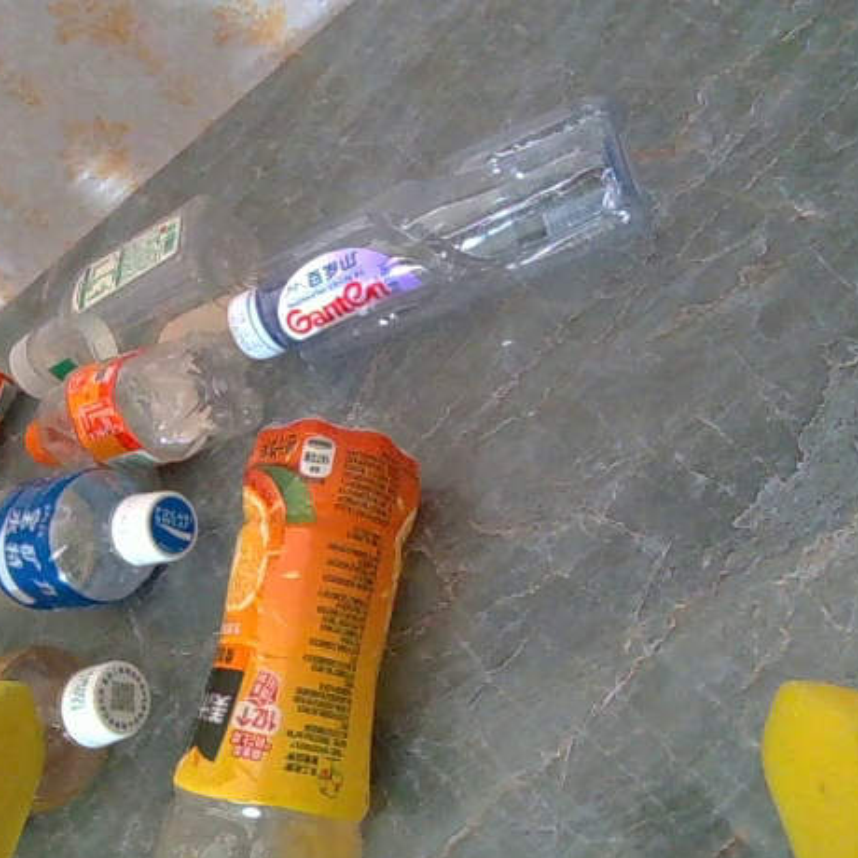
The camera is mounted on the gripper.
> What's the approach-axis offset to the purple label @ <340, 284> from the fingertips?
22cm
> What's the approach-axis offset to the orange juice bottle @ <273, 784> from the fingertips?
8cm
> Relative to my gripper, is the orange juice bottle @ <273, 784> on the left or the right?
left
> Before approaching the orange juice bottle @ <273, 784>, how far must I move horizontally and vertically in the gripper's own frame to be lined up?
left by 4cm and down by 11cm
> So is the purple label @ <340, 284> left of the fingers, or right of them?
left
